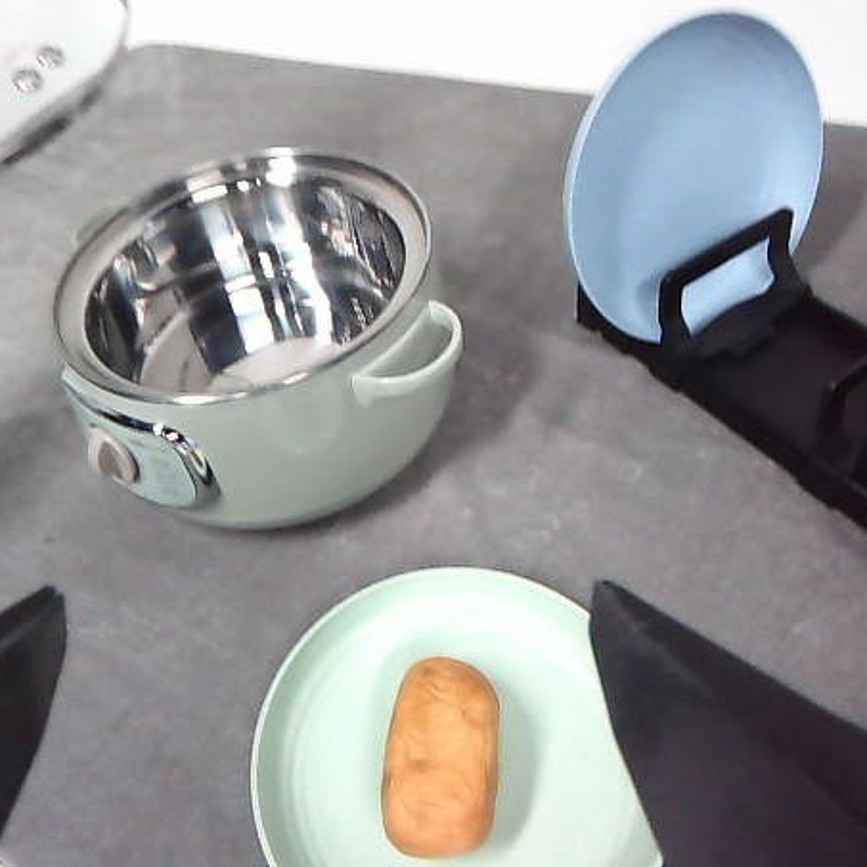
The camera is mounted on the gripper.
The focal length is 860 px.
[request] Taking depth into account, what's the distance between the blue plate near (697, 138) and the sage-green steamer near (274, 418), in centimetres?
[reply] roughly 33.3 cm
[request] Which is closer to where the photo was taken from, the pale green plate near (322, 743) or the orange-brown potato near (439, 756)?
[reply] the orange-brown potato
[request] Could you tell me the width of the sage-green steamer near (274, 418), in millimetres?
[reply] roughly 216 mm
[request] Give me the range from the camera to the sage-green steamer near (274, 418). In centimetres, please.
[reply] roughly 46.2 cm
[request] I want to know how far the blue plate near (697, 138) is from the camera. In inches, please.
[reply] roughly 21.9 in
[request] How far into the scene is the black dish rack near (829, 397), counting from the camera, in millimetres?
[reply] roughly 465 mm
